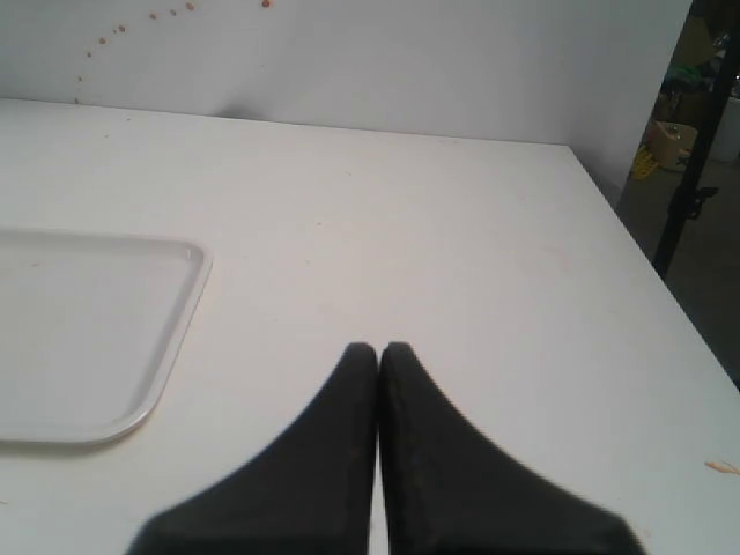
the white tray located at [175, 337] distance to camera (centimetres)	37.7
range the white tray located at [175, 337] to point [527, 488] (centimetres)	34.6
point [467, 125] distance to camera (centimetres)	71.0
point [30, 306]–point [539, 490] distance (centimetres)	41.0
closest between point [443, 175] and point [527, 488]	point [527, 488]
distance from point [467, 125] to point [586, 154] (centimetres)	15.8
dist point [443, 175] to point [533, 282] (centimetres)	19.7
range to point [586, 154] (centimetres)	72.8
